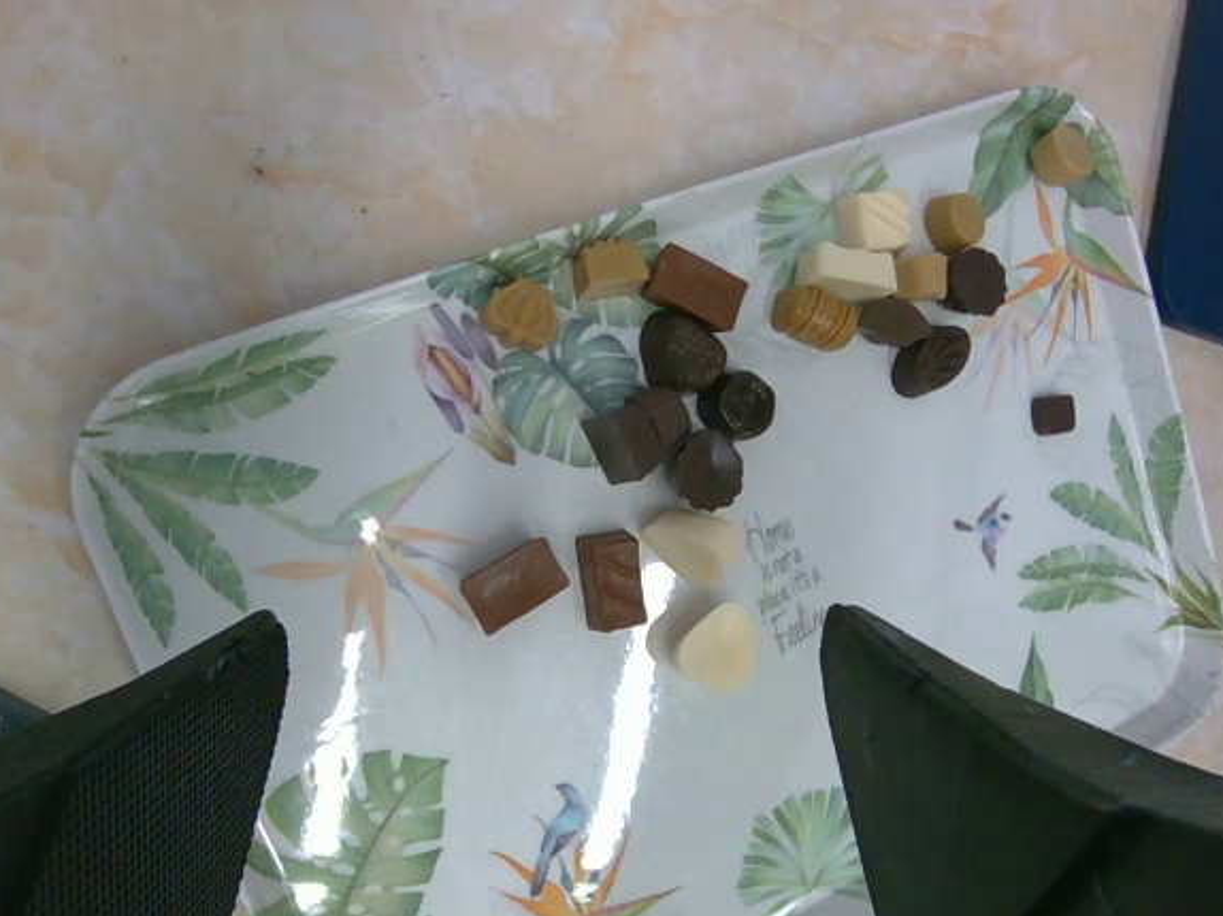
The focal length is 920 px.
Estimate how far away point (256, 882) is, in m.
0.313
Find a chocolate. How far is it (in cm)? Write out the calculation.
Position in the image: (523, 580)
Endpoints: (473, 609), (555, 561)
Size in the image = sqrt((555 - 473)**2 + (609 - 561)**2) = 95 px
True size ~ 3.4 cm
Distance from the camera = focal length * true size / size in the image = 920 * 3.4 / 95 = 32.9 cm
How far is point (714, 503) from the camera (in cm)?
34.6
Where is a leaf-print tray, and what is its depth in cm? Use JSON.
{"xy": [322, 463], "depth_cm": 32.3}
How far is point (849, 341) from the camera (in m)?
0.379
